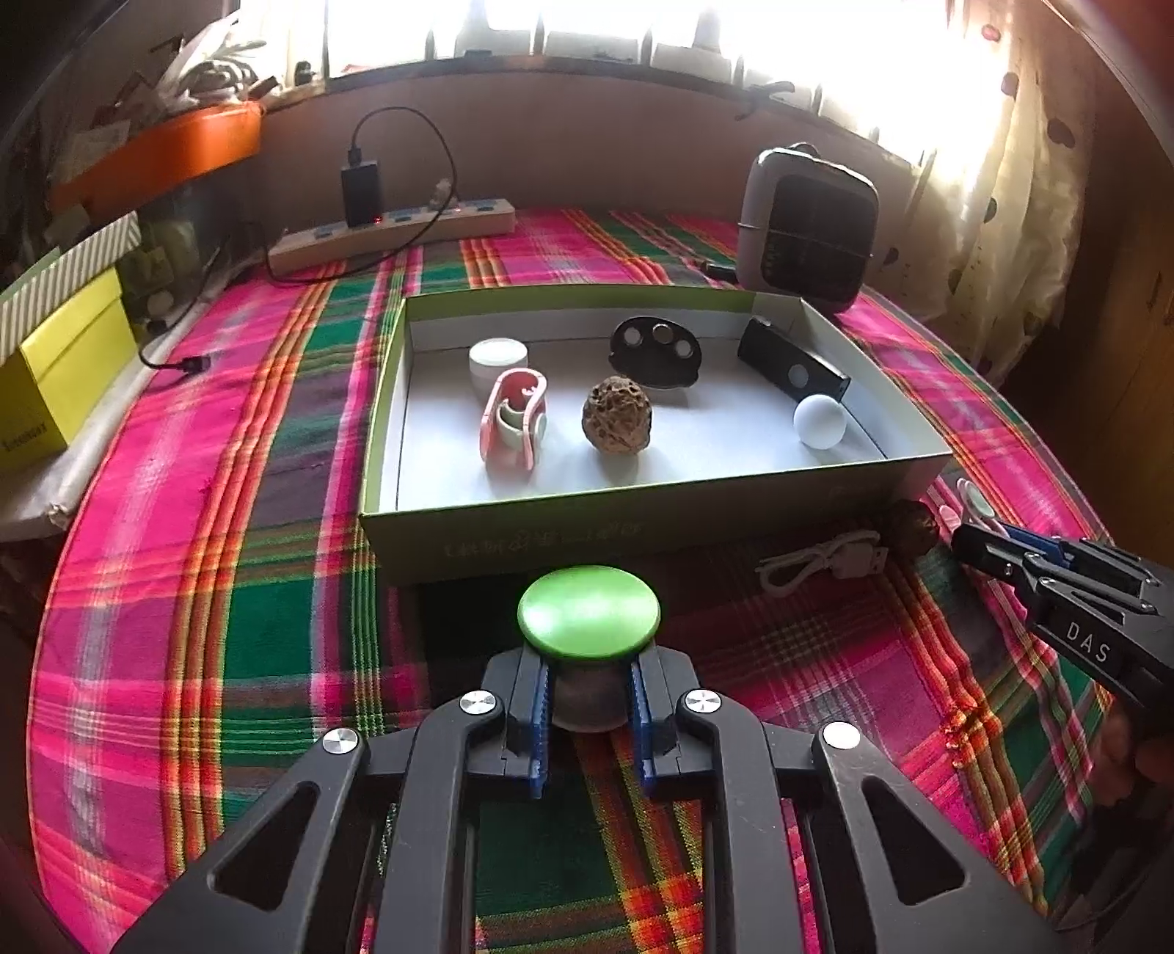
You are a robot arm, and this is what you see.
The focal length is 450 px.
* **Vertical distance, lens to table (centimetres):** 12.8
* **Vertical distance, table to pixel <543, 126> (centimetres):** 11.2
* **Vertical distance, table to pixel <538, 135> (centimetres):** 9.8
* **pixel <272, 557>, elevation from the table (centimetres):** 0.0
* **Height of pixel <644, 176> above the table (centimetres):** 4.8
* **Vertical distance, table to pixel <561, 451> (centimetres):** 0.0
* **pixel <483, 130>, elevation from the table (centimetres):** 10.6
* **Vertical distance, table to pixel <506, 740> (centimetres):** 4.4
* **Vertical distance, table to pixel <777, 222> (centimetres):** 7.1
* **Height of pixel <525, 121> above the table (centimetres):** 11.8
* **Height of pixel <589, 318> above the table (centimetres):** 1.7
